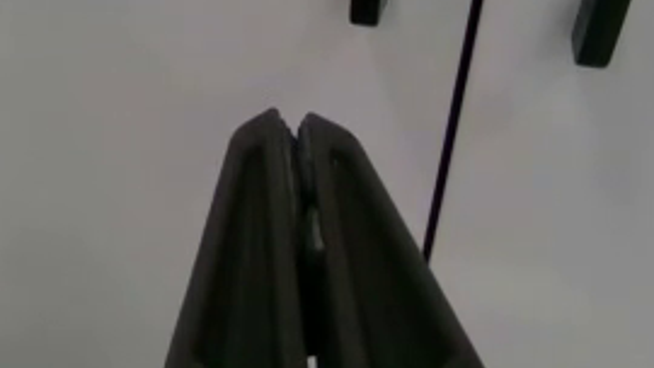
From the viewpoint of this photo, the point at column 509, row 153 is 30.2 cm away.
Looking through the camera, the point at column 93, row 27 is about 32.4 cm away.
The distance from the point at column 616, row 279 to the point at column 509, row 153 is 7.6 cm.
